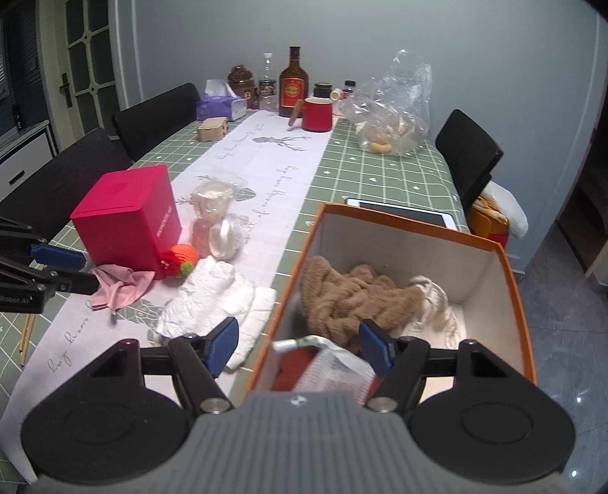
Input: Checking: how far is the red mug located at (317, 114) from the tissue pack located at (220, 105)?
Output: 32.9 cm
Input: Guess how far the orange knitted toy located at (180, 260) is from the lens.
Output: 34.2 cm
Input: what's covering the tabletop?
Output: A green cover with a pale grid pattern, with a white printed runner down the middle.
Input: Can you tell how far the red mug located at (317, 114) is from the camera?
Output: 73.8 cm
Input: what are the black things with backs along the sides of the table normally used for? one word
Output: Sitting
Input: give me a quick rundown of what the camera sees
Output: A long table with a green grid-patterned cover and a white runner, with black chairs along its sides. An open box with orange edges holds a fluffy brown cloth and other items, near a bright pinkish-red box and a bunched white cloth. Bottles, a red mug and a clear plastic bag are towards the far end, with black gripper parts in the foreground.
